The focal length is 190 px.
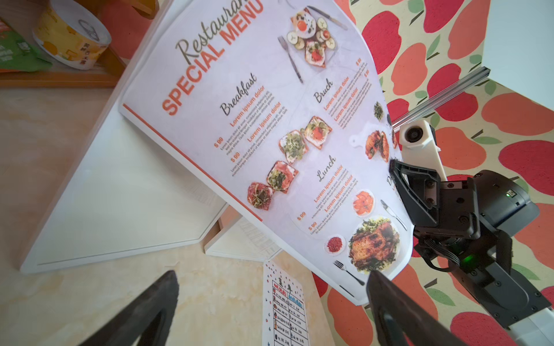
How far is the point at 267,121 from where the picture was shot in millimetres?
156

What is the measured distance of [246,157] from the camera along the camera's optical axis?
0.506ft

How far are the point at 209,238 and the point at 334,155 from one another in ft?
1.111

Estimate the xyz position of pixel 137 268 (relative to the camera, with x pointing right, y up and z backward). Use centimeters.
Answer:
(-19.2, -13.0, -27.3)

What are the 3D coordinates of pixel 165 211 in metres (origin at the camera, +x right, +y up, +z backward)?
(-0.145, -0.053, -0.260)

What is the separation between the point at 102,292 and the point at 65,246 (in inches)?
2.79

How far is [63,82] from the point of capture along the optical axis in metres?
0.292

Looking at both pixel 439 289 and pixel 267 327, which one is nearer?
pixel 267 327

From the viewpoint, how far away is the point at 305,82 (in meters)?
0.166

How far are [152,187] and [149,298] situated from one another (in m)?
0.172

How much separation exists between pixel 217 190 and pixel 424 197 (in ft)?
0.653

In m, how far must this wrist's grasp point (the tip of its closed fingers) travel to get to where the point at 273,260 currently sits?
0.517

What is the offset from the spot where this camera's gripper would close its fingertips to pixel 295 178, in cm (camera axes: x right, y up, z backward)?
(1.8, 4.3, -6.8)

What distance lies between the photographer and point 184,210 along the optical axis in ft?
0.938

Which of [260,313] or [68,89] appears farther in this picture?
[260,313]

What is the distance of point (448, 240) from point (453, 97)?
2.956ft

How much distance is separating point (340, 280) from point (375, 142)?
12.5 centimetres

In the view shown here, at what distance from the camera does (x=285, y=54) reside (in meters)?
0.160

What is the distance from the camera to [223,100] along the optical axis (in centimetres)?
14.8

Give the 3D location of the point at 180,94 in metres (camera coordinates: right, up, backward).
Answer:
(-0.069, 0.052, -0.144)

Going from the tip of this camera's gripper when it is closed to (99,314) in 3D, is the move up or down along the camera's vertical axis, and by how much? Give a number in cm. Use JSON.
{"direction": "down", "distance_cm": 10.3}

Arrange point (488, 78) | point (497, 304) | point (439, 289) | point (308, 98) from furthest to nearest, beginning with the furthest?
point (488, 78), point (439, 289), point (497, 304), point (308, 98)

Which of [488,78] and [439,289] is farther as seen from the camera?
[488,78]

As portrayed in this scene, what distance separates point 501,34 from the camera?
2.228 feet

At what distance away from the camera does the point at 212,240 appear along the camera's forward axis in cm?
37.3

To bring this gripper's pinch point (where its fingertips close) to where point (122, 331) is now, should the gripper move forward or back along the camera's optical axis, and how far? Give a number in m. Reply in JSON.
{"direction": "back", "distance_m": 0.034}

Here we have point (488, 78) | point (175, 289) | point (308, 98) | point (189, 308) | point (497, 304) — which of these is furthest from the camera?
point (488, 78)
